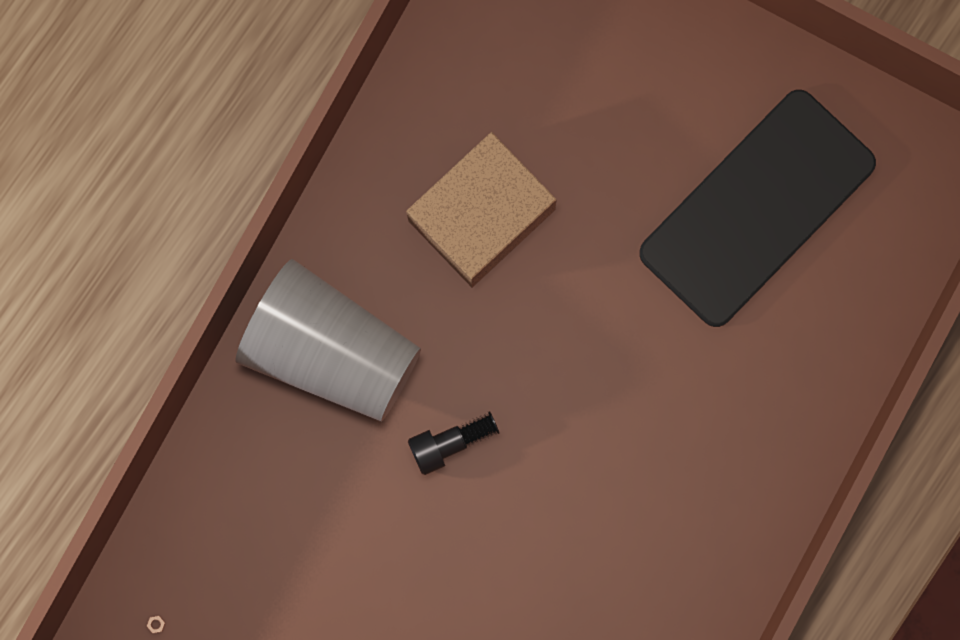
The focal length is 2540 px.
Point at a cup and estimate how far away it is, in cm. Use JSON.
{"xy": [326, 344], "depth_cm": 152.5}
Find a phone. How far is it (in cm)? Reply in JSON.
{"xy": [757, 208], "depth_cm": 159.3}
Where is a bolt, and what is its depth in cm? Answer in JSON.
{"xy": [448, 442], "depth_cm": 156.4}
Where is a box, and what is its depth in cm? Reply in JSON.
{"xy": [481, 209], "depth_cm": 156.1}
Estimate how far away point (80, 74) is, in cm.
161.8
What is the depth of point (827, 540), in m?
1.503
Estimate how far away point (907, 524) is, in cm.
157.9
